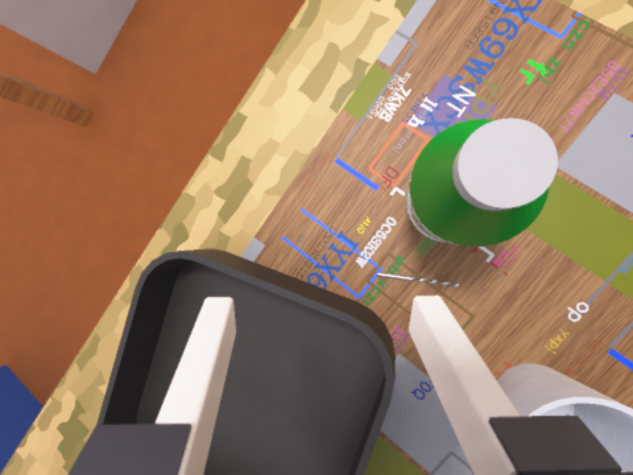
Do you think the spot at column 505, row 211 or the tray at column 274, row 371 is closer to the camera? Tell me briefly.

The spot at column 505, row 211 is closer to the camera.

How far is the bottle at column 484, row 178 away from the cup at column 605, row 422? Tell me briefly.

Roughly 7.8 inches in a straight line.

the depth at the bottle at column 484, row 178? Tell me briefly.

4.7 inches from the camera.

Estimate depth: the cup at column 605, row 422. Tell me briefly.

8.4 inches, roughly.

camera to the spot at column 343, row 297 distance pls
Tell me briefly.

Estimated at 11.0 inches.

